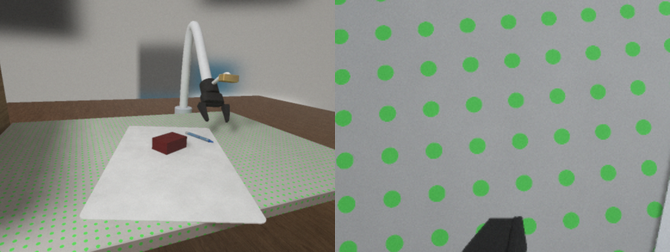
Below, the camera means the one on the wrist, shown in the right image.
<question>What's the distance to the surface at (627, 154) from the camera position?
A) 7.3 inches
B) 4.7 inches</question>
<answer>A) 7.3 inches</answer>
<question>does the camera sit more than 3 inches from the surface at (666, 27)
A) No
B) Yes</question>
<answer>B) Yes</answer>
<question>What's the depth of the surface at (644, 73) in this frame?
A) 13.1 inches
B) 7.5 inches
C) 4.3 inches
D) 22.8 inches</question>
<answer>B) 7.5 inches</answer>
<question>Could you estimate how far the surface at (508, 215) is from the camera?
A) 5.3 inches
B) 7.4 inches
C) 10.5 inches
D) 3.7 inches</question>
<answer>B) 7.4 inches</answer>
